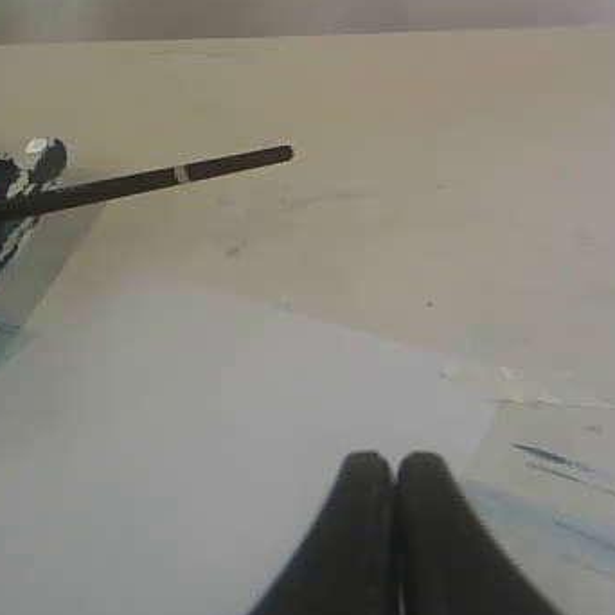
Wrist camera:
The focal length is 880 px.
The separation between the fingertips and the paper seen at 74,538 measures 0.227 metres.
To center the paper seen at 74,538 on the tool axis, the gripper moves 0.106 metres left and 0.119 metres down.
